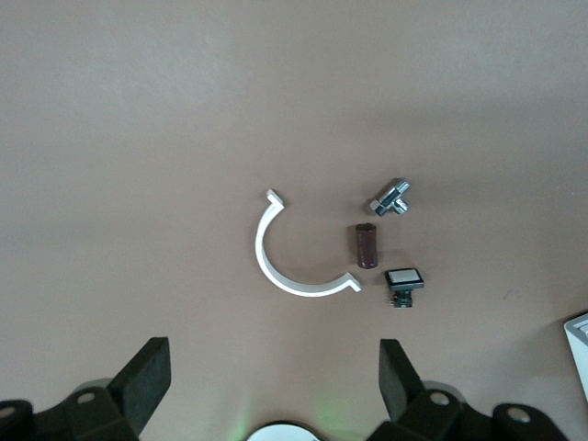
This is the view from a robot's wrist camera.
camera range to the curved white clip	53.9 cm.
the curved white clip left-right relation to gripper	Right.
